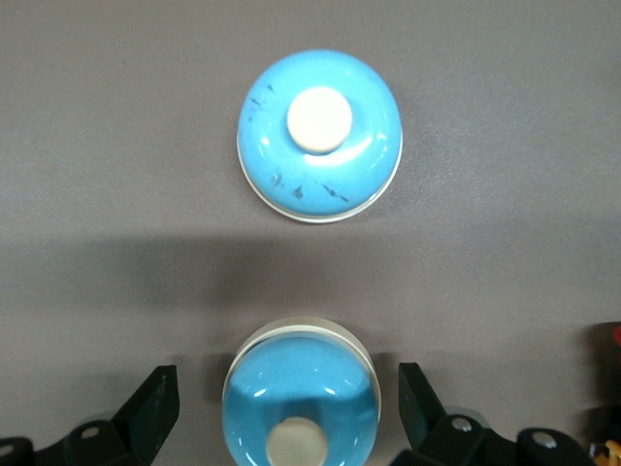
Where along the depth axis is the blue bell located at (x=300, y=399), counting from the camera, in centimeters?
12.0

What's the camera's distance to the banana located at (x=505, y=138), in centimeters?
can't see any banana

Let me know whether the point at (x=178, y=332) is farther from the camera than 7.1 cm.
yes

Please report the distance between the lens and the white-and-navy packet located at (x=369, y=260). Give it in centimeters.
not in frame

